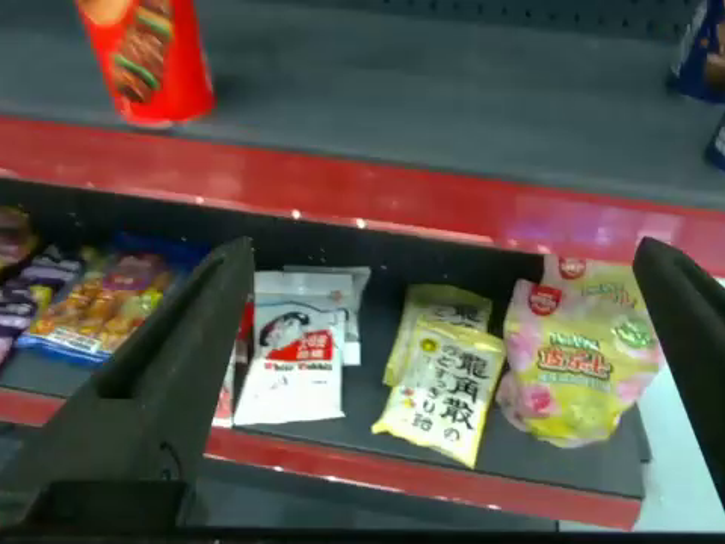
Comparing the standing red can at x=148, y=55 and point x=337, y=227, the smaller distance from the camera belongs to the standing red can at x=148, y=55.
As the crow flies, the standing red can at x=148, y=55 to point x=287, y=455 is 50 centimetres.
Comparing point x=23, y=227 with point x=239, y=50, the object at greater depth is point x=23, y=227.
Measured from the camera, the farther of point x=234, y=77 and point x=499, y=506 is point x=499, y=506.
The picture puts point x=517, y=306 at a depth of 56 centimetres.
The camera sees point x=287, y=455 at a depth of 65 centimetres.
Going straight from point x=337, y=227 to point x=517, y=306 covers 32 centimetres.
